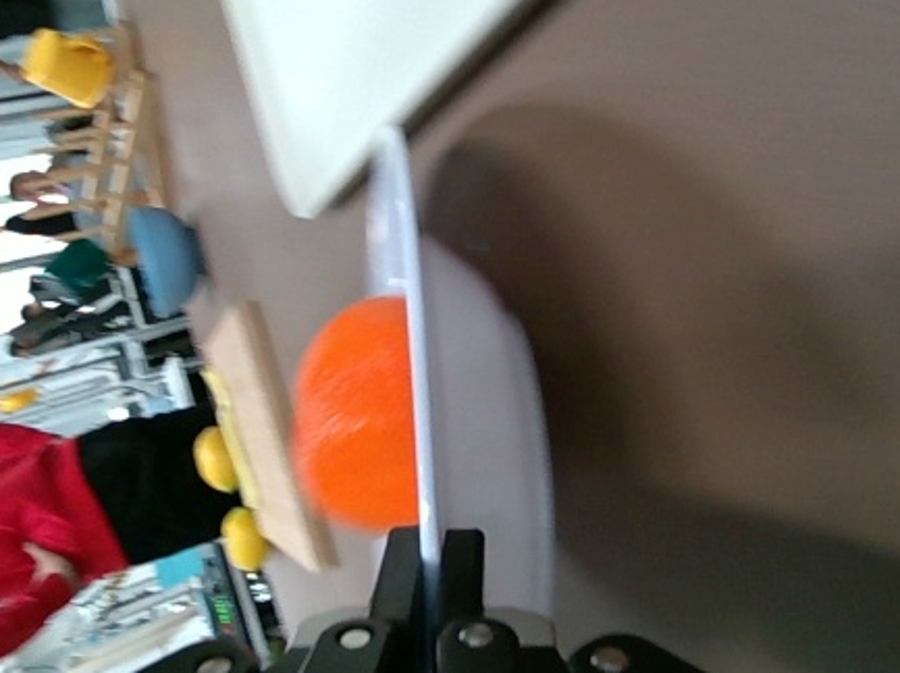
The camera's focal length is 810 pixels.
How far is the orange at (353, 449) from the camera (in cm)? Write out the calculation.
Physical size: about 6.2 cm
Edges: (348, 309), (357, 527)
Size in the image = sqrt((357 - 348)^2 + (527 - 309)^2) = 218 px
Distance = focal length * physical size / size in the image = 810 * 6.2 / 218 = 23.0 cm
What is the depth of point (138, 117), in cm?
93.4
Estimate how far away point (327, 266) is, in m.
0.45
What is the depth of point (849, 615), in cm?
16.3
